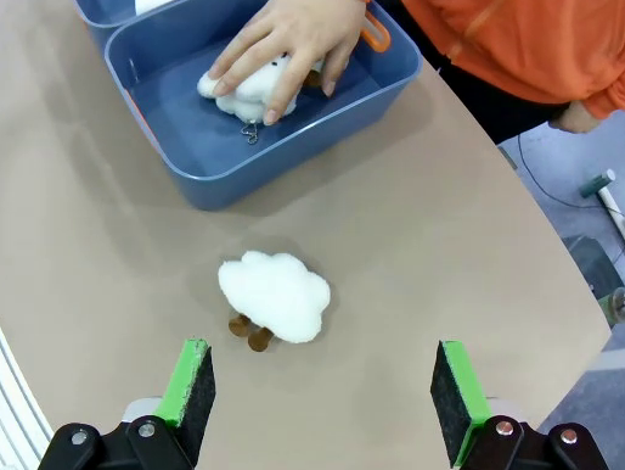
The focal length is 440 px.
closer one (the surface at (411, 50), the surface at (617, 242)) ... the surface at (411, 50)
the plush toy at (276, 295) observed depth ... 14.9in
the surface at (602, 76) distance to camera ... 17.2in
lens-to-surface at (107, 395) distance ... 14.4in
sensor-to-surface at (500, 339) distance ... 17.7in
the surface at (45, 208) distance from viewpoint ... 16.0in
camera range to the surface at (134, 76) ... 17.3in
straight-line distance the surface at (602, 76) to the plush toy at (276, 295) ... 18.3in
